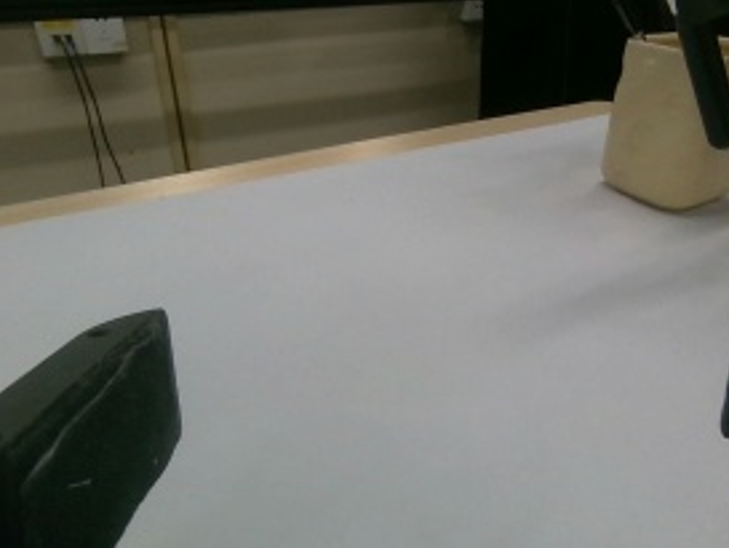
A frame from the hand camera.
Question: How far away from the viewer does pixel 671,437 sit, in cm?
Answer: 22.8 cm

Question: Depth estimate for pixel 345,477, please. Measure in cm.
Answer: 21.5 cm

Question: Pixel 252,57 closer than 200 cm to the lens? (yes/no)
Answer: yes

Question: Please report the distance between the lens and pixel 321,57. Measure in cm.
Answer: 161.8 cm

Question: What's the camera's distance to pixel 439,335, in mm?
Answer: 288 mm

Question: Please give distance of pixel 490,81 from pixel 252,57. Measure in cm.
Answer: 61.3 cm

